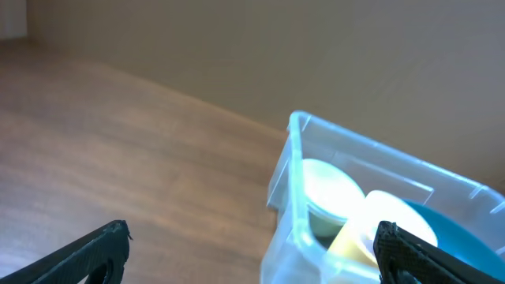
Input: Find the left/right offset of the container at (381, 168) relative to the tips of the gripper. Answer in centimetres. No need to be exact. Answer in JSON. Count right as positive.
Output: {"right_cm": 22}
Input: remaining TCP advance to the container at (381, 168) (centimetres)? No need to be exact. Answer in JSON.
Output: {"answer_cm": 29}
